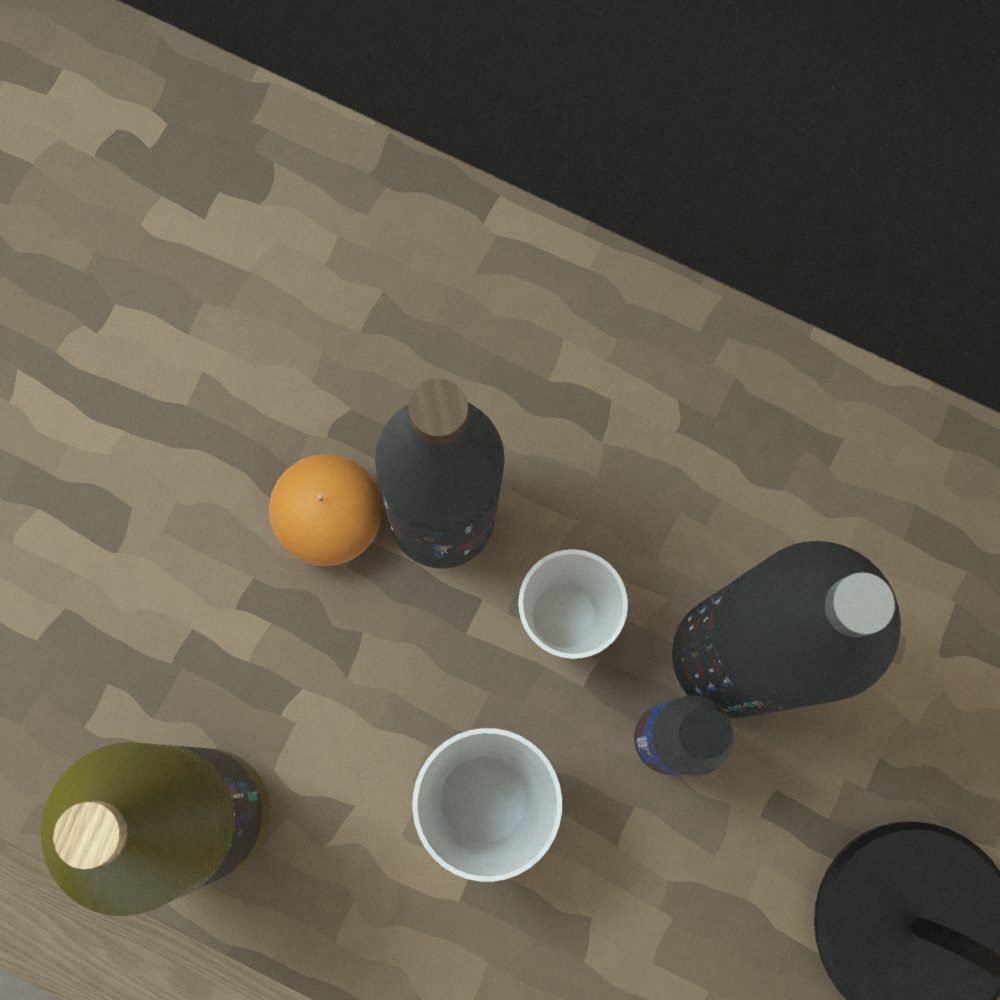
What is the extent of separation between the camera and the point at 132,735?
93.7cm

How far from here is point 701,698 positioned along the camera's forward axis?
33.59 inches

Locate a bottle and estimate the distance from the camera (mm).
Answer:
[151,824], 662 mm

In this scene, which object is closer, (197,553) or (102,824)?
(102,824)

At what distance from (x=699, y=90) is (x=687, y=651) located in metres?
0.533

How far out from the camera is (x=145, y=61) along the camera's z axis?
1.036 m

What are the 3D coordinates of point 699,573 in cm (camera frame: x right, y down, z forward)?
(14.4, 5.3, 97.4)

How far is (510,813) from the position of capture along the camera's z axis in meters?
0.932

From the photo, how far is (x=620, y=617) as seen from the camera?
0.888 meters

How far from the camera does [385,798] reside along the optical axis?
0.935 m

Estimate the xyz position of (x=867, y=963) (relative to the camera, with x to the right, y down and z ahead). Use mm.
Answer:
(247, 311, 908)

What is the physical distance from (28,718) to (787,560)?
53.9 cm

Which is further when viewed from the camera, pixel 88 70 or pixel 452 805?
pixel 88 70

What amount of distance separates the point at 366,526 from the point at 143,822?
1.001ft

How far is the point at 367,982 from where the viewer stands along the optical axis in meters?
0.911

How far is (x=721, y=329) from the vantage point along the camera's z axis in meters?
1.011

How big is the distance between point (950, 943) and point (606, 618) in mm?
297
